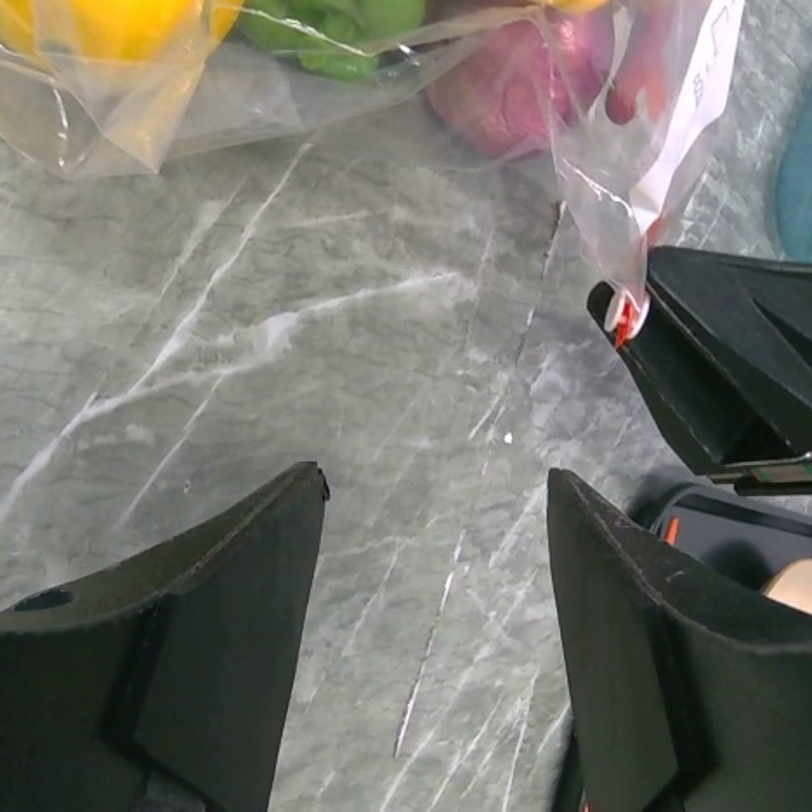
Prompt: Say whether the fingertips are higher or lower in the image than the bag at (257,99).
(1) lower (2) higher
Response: 1

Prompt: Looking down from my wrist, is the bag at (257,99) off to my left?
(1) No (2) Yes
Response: 2

